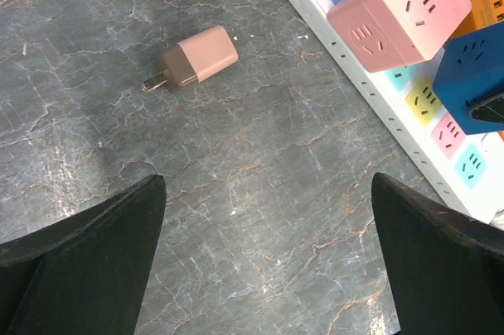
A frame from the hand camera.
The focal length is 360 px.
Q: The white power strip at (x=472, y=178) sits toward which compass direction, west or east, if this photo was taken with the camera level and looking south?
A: west
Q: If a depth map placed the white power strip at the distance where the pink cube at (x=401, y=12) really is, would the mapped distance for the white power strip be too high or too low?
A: too low
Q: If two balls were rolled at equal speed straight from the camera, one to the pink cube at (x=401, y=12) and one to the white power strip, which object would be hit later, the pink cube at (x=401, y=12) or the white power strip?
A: the white power strip
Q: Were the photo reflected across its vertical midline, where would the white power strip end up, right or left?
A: left
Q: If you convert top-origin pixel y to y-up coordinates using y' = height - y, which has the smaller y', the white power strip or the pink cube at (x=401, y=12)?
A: the white power strip
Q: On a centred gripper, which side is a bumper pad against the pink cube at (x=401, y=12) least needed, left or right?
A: left
